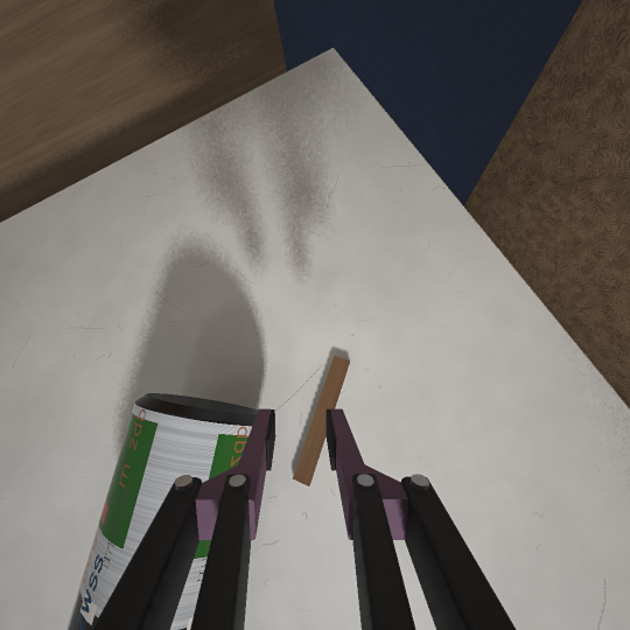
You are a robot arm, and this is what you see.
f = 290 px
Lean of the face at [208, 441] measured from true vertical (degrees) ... 58
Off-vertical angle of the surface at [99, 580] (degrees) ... 71
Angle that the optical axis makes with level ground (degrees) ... 72
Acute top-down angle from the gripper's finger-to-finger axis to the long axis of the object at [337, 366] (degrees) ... 69
